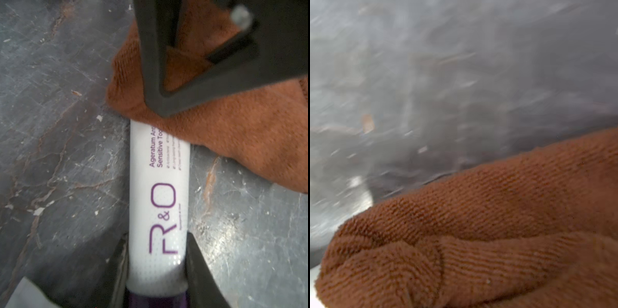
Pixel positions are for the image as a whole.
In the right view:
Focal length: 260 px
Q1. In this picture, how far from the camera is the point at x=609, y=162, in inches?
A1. 3.9

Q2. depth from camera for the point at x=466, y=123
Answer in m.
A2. 0.101

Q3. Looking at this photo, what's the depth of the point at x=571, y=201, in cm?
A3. 9.8

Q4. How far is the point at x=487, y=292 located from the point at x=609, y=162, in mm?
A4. 55

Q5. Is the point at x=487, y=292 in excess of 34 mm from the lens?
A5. Yes

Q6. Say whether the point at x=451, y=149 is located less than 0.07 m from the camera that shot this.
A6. No

